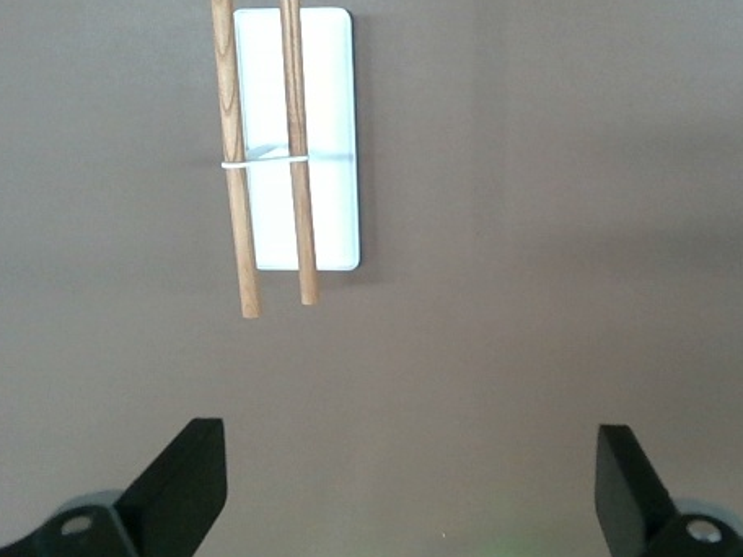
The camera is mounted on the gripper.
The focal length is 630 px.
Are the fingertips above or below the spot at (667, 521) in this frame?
Above.

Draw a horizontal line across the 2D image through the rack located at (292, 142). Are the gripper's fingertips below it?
Yes.

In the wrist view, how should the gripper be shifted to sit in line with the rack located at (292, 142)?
Left by 4.4 inches, then up by 3.7 inches.

